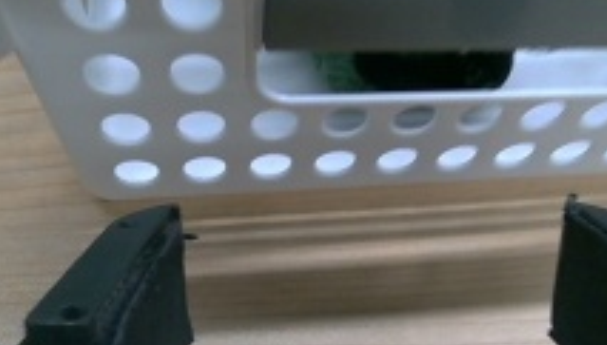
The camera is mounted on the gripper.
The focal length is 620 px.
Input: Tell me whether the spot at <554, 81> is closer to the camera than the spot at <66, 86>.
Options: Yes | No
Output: No
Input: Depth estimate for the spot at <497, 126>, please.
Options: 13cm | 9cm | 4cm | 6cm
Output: 13cm
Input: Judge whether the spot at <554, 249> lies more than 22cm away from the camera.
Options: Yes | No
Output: No
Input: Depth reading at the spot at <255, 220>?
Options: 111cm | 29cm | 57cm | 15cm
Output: 15cm
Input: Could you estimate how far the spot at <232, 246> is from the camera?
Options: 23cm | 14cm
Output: 14cm
